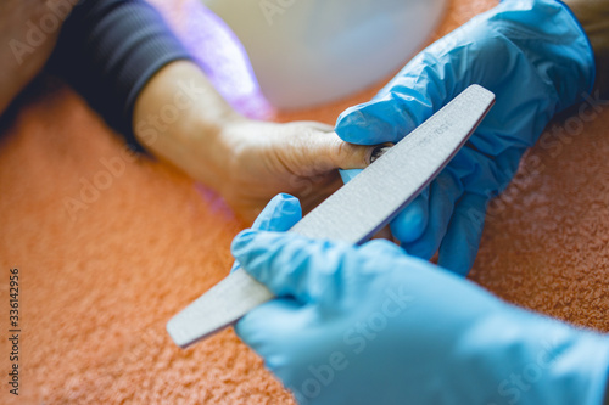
How much is the distance from the nail file at column 350, row 209 to the spot at column 329, row 5? (in millimeters) No need to be exact. Use a full sentence.

The real-world distance between the nail file at column 350, row 209 and the spot at column 329, row 5 is approximately 159mm.

How much is the distance from the spot at column 513, row 248 to the spot at column 106, row 293? (in millimeters) No need to be exact. Use a full sentence.

The real-world distance between the spot at column 513, row 248 and the spot at column 106, row 293 is approximately 224mm.

The spot at column 329, row 5 farther than the nail file at column 350, row 209 by? (in millimeters) No need to be exact. Use a full sentence.

The range offset of the spot at column 329, row 5 beyond the nail file at column 350, row 209 is 102mm.

Along the viewing direction, how far away is the spot at column 106, row 293? (in millimeters) No need to be exact. Use a full sentence.

The image puts the spot at column 106, row 293 at a depth of 321mm.

600mm — is the spot at column 513, row 248 closer than that to the camera? Answer yes or no.

Yes

Depth estimate for the spot at column 585, row 147, please. (in millimeters) No need to be exact. Use a full sentence.

The image puts the spot at column 585, row 147 at a depth of 314mm.

